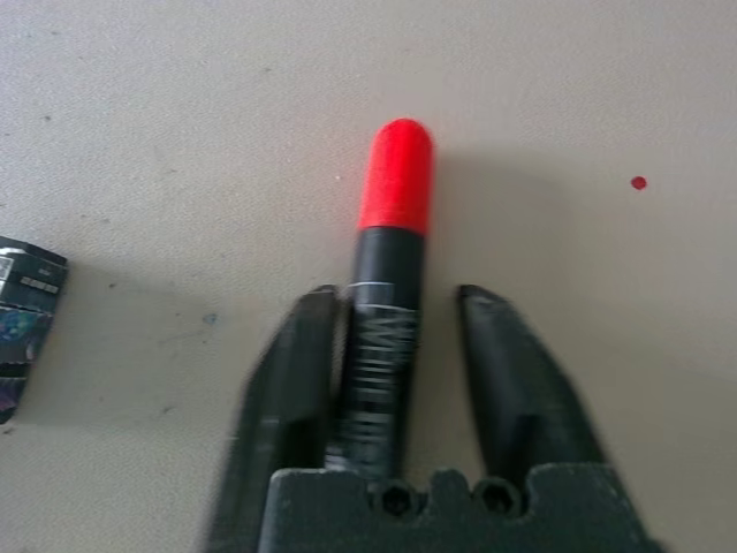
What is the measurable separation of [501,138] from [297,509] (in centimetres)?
13.3

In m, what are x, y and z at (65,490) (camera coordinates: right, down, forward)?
(-0.083, 0.060, 0.126)

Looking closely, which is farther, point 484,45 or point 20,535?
point 484,45

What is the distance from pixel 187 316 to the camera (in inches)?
5.42

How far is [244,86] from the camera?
0.156 meters

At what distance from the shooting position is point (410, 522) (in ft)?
0.191

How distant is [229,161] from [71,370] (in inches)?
3.16

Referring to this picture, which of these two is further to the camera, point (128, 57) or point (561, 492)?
point (128, 57)

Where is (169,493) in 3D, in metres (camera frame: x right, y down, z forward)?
(-0.054, 0.061, 0.125)

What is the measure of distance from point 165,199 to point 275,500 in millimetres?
115

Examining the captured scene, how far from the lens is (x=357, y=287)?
0.120m

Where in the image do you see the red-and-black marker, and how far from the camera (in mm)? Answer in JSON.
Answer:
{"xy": [387, 288], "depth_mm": 118}

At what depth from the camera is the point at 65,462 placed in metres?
0.128

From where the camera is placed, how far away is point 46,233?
14.4cm

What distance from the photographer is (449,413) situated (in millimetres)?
132

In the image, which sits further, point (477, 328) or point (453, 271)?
point (453, 271)

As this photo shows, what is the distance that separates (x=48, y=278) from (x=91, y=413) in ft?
0.139

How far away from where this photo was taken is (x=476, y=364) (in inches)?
4.04
